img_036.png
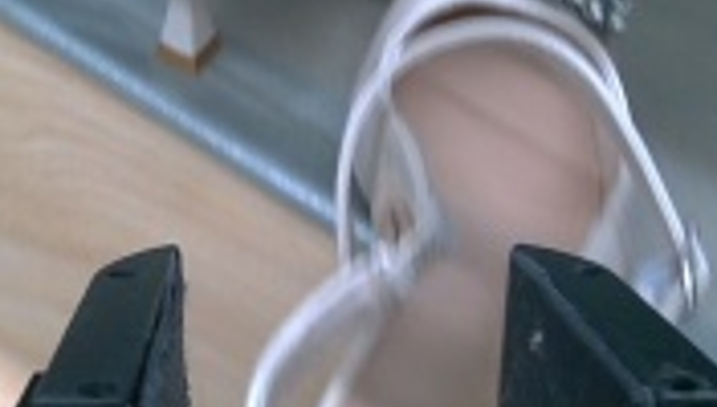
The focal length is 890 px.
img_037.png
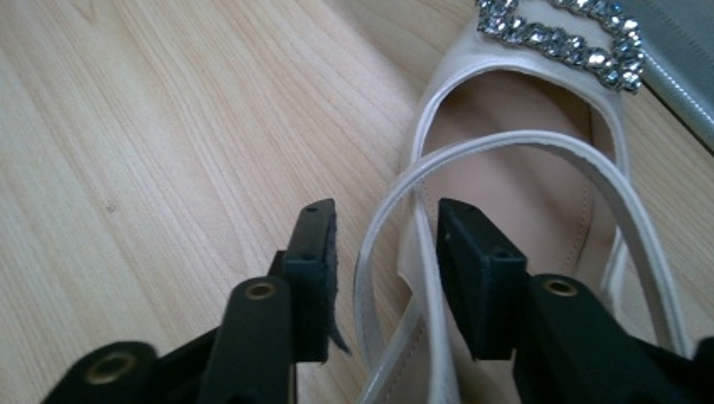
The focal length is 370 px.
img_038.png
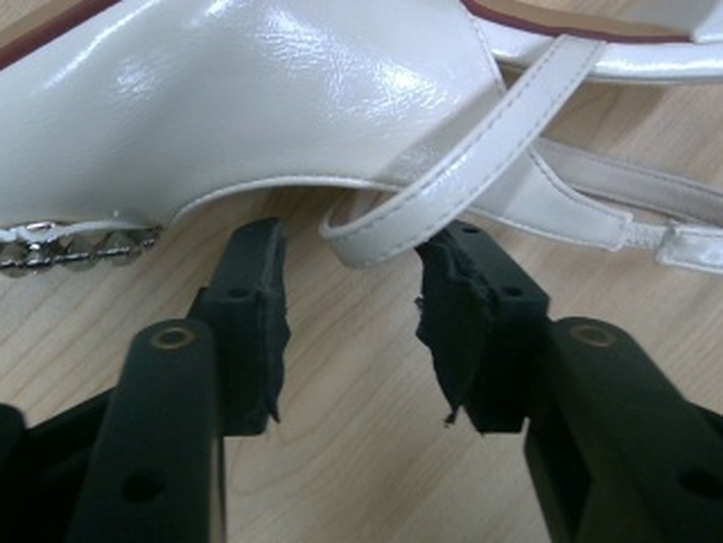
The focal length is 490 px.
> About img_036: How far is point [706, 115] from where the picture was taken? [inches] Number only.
11
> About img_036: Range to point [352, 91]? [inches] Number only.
11
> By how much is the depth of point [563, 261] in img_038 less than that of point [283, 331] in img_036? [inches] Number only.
3
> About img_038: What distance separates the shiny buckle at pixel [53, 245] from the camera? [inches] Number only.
4
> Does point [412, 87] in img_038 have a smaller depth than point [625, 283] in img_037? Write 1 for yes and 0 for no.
1
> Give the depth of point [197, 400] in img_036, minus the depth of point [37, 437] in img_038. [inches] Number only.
6
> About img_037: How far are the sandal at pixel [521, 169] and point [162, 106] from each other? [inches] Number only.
6
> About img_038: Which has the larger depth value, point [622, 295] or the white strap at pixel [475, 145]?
point [622, 295]
